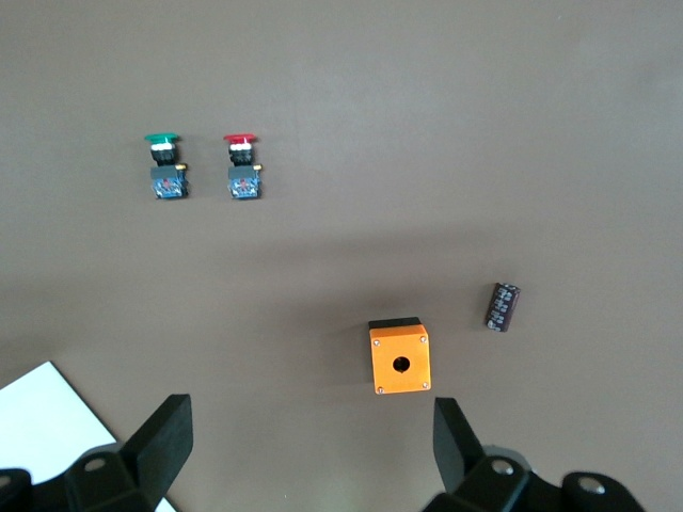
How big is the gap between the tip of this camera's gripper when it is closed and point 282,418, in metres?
0.49

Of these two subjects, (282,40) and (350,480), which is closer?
(282,40)

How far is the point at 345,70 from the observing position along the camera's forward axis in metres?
0.51

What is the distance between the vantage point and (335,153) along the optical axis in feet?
1.74

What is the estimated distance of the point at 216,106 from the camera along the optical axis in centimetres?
51.8

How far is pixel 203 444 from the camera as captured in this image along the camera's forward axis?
0.62 m

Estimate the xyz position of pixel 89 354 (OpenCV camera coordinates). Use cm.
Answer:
(-36.7, 14.0, 58.9)

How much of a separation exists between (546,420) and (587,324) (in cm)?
15.8

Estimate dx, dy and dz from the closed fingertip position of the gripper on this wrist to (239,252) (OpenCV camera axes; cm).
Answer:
(-13.0, -6.7, 39.4)

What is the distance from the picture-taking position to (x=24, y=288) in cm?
56.8

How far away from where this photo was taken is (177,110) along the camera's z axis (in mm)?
519

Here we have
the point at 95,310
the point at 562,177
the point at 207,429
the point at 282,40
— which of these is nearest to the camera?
the point at 282,40

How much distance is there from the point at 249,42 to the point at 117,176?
0.24m

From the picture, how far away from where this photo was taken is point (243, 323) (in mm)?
580

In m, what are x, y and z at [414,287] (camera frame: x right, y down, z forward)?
(0.097, 0.041, 0.570)

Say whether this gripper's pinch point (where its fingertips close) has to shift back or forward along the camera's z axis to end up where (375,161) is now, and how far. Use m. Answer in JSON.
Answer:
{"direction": "forward", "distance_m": 0.370}

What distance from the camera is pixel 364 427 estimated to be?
2.018 ft

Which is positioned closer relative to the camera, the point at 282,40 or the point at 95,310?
the point at 282,40

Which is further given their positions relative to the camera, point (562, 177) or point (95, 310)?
point (95, 310)

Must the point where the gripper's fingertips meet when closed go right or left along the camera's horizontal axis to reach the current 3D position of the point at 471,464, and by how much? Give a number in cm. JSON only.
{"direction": "right", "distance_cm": 4.6}

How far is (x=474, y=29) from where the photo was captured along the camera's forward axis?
50.0 cm

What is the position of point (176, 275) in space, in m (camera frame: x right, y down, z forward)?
(-0.230, 0.025, 0.565)

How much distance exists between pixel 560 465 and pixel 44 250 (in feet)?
2.68

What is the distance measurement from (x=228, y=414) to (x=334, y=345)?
0.19 m

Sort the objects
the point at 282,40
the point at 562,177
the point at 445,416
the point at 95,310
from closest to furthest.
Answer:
the point at 445,416
the point at 282,40
the point at 562,177
the point at 95,310

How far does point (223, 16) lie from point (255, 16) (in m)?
0.04

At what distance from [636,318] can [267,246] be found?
528 millimetres
